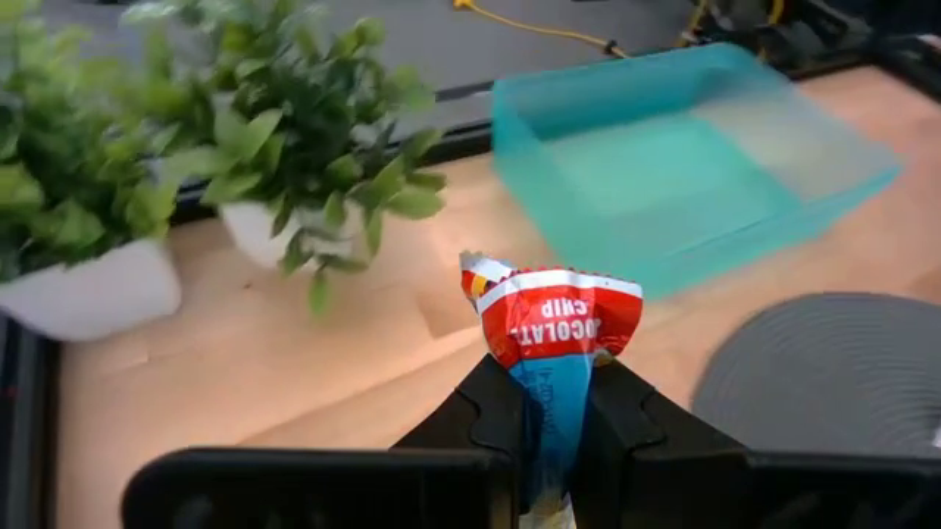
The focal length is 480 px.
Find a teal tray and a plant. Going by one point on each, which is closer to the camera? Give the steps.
Teal tray: pixel (678, 168), depth ≈ 41.7 cm
Plant: pixel (275, 156), depth ≈ 21.6 cm
Depths: 21.6 < 41.7
Answer: plant
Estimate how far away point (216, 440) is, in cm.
23.9
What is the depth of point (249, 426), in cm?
24.4
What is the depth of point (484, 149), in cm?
39.8
